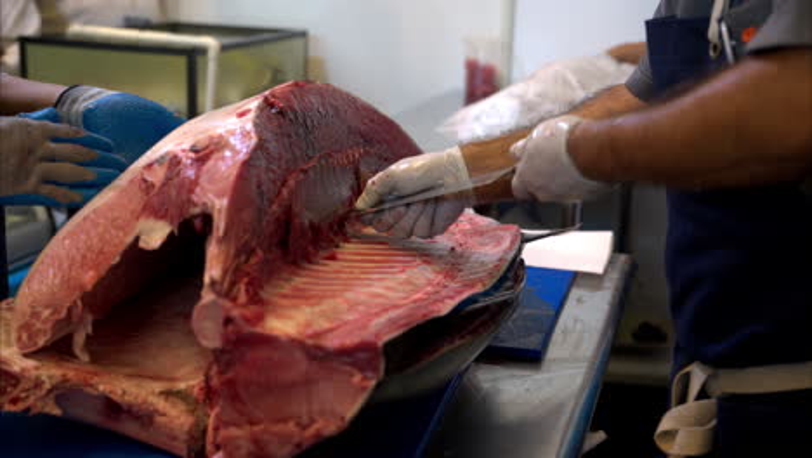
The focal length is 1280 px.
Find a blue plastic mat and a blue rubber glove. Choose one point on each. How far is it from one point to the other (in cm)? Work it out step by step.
Blue plastic mat: at (533, 316), depth: about 174.4 cm
Blue rubber glove: at (117, 118), depth: about 164.7 cm
Gap in the image plane: about 60.4 cm
Depth gap = 174.4 - 164.7 = 9.7 cm
Straight-line distance = sqrt(gap in the image plane^2 + depth gap^2) = sqrt(60.4^2 + 9.7^2) = 61.2 cm
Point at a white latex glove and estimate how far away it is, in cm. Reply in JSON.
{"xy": [413, 184], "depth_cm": 152.4}
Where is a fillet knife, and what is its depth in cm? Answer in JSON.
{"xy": [439, 191], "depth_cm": 152.4}
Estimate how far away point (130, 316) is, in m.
1.477
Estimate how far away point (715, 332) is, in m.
1.471
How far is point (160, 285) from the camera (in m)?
1.536
